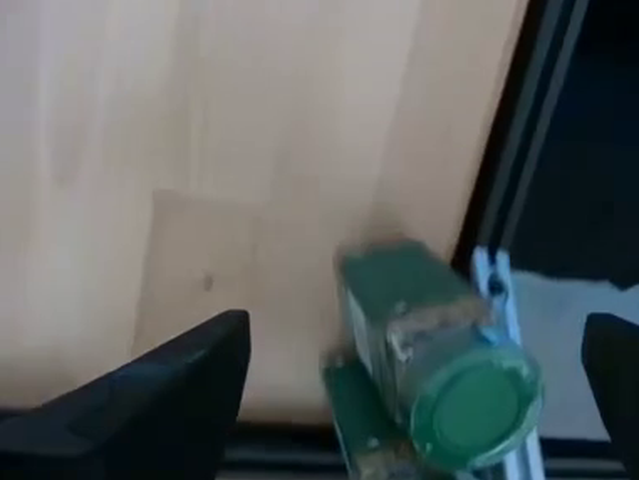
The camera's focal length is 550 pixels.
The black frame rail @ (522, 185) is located 6.6 inches from the end effector's fingertips.
